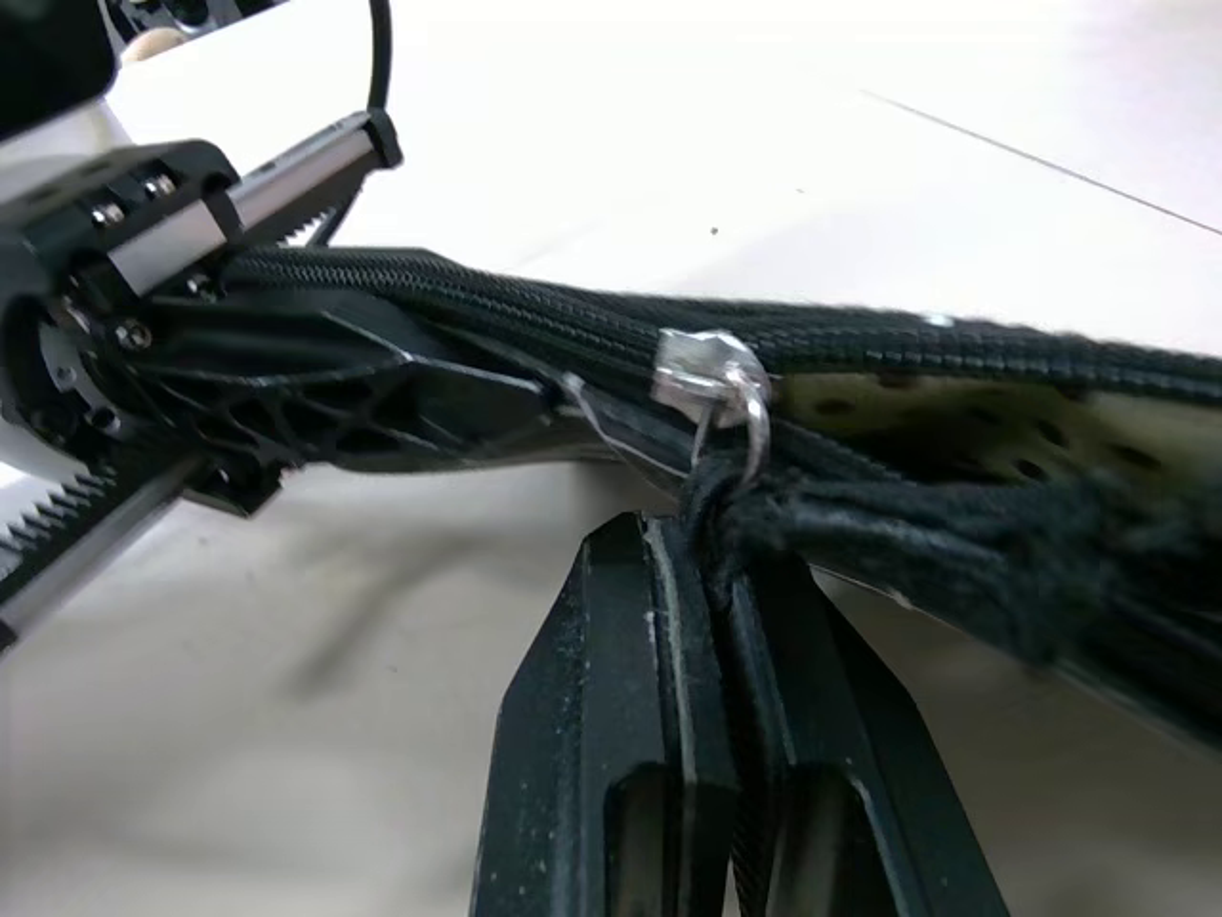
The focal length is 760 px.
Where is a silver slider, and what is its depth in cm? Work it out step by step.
Location: (711, 375)
Edges: (659, 402), (767, 407)
Size in pixels = √((767 − 659)² + (407 − 402)²) = 108 px
True size ≈ 1.1 cm
Distance from the camera = focal length × true size ÷ size in pixels = 760 × 1.1 ÷ 108 = 7.7 cm
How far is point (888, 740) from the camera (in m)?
0.061
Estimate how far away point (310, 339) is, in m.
0.113
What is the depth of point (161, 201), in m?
0.120
